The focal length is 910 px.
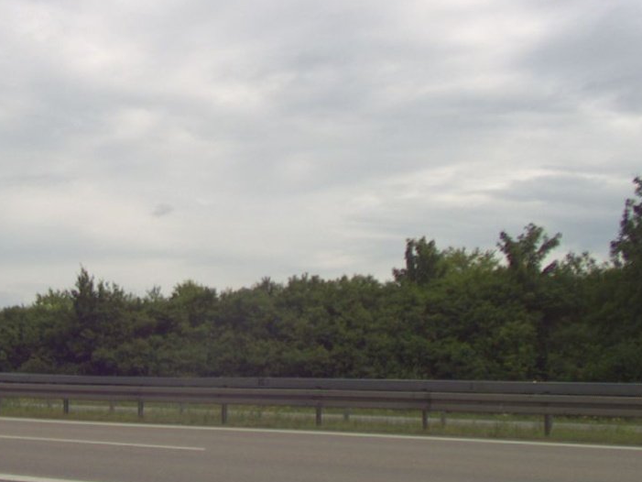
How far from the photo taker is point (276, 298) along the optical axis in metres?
44.1

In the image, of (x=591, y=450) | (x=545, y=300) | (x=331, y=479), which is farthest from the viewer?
(x=545, y=300)

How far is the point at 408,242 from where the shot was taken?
42239mm

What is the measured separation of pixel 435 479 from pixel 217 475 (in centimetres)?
237

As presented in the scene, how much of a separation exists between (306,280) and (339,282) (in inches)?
113

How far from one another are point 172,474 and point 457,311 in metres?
28.7

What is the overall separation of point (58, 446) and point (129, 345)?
1160 inches

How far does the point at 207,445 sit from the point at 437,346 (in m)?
24.2

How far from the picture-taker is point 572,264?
130 ft

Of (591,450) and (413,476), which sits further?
(591,450)

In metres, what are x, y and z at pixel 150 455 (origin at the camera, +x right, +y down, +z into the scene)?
(-2.30, 2.86, 12.27)

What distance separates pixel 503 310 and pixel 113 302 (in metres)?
17.3

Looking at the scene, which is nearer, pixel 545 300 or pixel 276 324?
pixel 545 300

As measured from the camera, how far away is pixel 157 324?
42.2 meters

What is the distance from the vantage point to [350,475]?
10.6m

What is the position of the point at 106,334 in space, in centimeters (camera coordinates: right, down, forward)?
(-991, 415, 4190)

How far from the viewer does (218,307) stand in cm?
4261

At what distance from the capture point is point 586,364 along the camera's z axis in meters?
35.4

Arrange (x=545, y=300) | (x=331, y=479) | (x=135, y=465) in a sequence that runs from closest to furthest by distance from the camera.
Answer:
(x=331, y=479) → (x=135, y=465) → (x=545, y=300)

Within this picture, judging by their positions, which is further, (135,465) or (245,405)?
(245,405)

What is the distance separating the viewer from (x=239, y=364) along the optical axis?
38.9m

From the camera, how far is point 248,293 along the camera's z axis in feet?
148

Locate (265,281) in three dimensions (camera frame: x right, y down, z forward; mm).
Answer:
(-2689, 1853, 44432)
